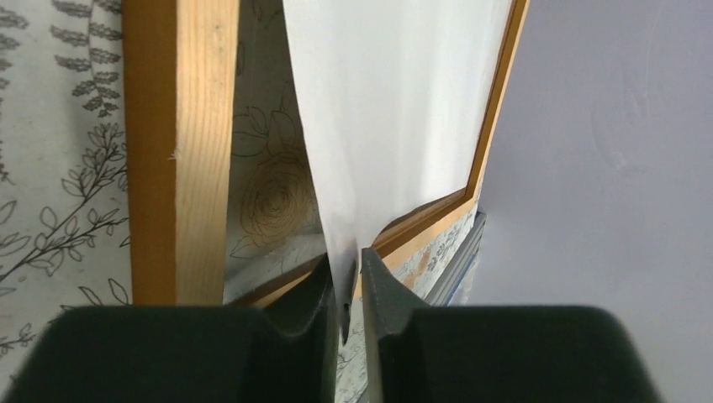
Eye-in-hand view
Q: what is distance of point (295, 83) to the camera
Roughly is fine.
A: 12 centimetres
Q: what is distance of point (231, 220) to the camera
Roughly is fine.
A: 12 centimetres
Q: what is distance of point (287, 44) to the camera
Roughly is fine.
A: 12 centimetres
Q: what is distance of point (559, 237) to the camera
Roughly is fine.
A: 55 centimetres
